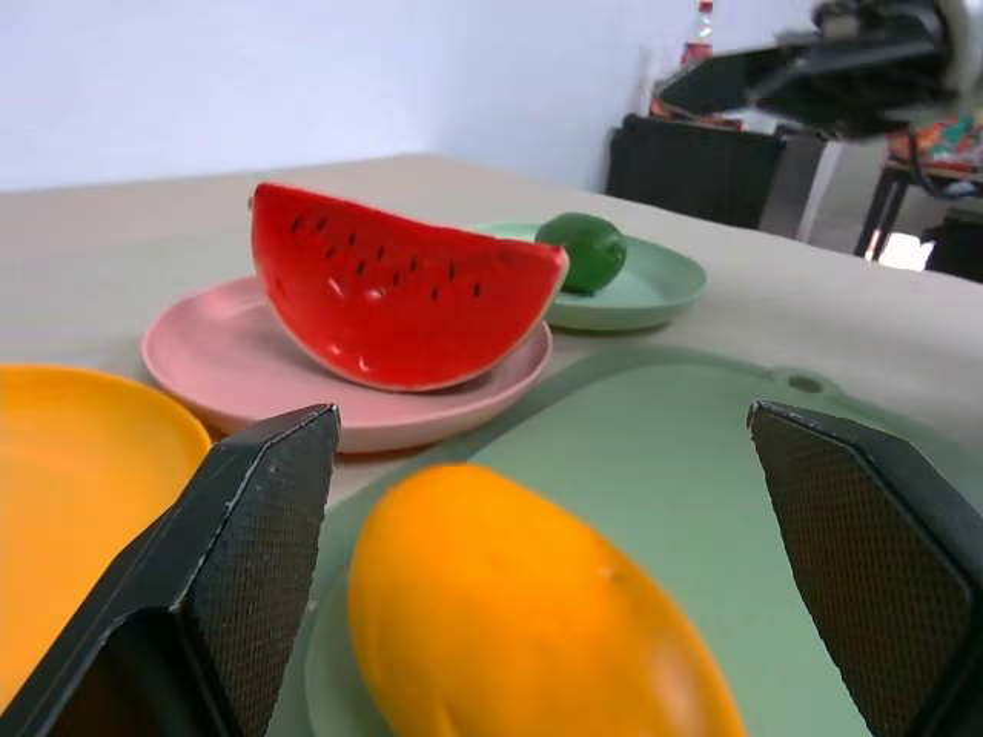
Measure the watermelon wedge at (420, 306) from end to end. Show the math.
True size: about 13.1 cm
Edge pixels: (257, 270), (530, 331)
Apparent size = sqrt((530 - 257)^2 + (331 - 270)^2) = 280 px
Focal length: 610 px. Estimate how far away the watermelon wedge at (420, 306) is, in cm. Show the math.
Depth = focal length * true size / apparent size = 610 * 13.1 / 280 = 28.5 cm
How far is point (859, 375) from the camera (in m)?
0.349
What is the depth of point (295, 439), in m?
0.082
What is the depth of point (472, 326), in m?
0.274
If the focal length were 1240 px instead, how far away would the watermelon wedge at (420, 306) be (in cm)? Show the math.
Depth = focal length * true size / apparent size = 1240 * 13.1 / 280 = 58.0 cm
